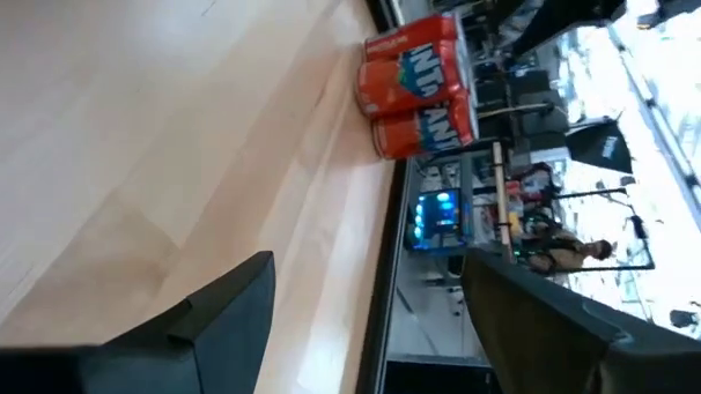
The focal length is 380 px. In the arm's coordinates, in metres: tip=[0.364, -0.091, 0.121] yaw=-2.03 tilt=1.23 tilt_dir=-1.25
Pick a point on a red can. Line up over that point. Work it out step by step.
Red can: at (406, 82)
Spot straight below the gripper: (81, 298)
Offset right in the image ~ 0.273 m
Offset up in the image ~ 0.281 m
Image right, in the arm's axes = (cos(yaw), sin(yaw)) = (cos(-2.03), sin(-2.03)) = (-0.443, -0.896)
Image up, in the arm's axes = (-sin(yaw), cos(yaw)) = (0.896, -0.443)
Move = offset right * image right + offset up * image up = 0.273 * (-0.443, -0.896) + 0.281 * (0.896, -0.443) = (0.131, -0.369) m
Target = tip + move = (0.364, -0.091) + (0.131, -0.369) = (0.495, -0.460) m
Distance to move = sqrt(0.131**2 + (-0.369)**2) = 0.392 m
Lined up to begin with (within 0.02 m)? 0.392 >= 0.02, so no
